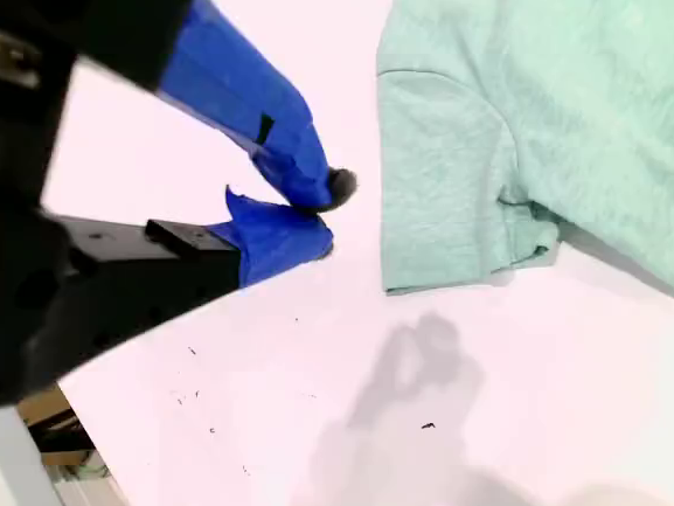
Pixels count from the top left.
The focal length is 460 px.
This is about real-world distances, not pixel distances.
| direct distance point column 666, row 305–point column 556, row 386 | 35 millimetres |
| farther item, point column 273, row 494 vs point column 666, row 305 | point column 273, row 494 |
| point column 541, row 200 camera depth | 132 millimetres |
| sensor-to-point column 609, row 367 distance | 120 millimetres |
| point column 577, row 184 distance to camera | 127 millimetres |
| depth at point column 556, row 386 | 127 millimetres |
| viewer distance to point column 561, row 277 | 132 millimetres |
